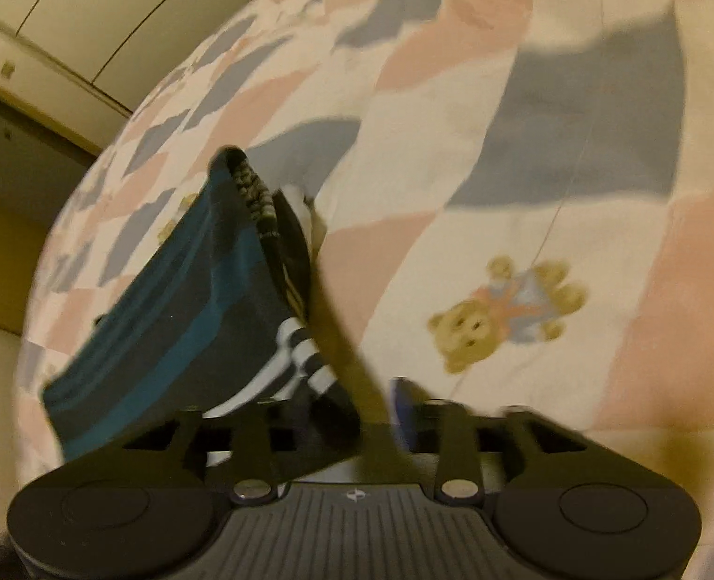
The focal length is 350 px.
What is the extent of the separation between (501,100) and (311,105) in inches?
7.06

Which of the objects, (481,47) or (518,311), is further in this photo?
(481,47)

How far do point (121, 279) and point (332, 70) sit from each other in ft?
1.183

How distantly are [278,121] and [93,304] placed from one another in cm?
39.9

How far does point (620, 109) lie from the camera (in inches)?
5.44

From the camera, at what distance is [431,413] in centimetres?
9.4

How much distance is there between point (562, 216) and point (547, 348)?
0.225 ft

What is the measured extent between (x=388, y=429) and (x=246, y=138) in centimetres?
31.5

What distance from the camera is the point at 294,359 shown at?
0.469 feet

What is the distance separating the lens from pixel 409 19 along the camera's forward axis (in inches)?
10.73

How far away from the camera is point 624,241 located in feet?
0.438

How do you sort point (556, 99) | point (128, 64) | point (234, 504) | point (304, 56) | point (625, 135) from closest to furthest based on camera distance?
point (234, 504) → point (625, 135) → point (556, 99) → point (304, 56) → point (128, 64)

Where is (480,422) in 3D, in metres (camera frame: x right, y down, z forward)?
(0.032, 0.034, 0.083)

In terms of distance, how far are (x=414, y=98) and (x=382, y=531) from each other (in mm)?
257

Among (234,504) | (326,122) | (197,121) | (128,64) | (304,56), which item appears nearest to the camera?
(234,504)

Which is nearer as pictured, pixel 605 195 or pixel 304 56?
pixel 605 195

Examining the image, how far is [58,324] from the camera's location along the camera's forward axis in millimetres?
499

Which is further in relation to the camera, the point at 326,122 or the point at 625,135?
the point at 326,122

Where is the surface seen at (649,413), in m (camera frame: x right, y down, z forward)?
(0.127, 0.051, 0.105)

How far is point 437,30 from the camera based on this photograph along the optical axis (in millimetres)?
238

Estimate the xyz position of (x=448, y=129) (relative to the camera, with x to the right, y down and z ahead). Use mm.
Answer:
(59, -104, 205)

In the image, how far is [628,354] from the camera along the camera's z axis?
0.119m

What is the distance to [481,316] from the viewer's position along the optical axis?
0.509 ft
